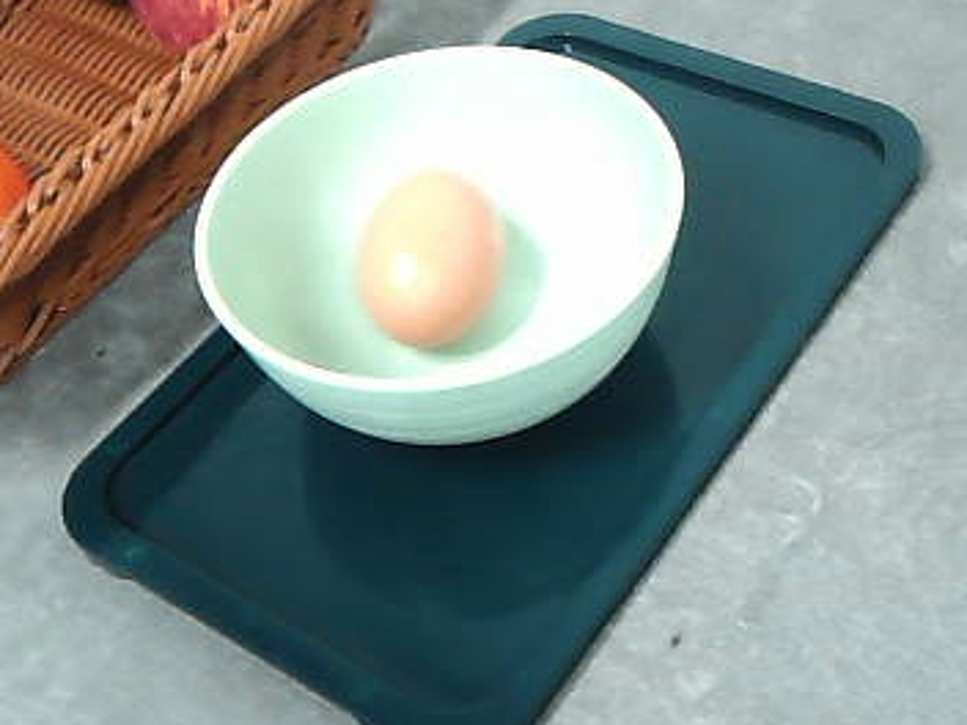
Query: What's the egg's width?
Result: The egg measures 44 mm across.
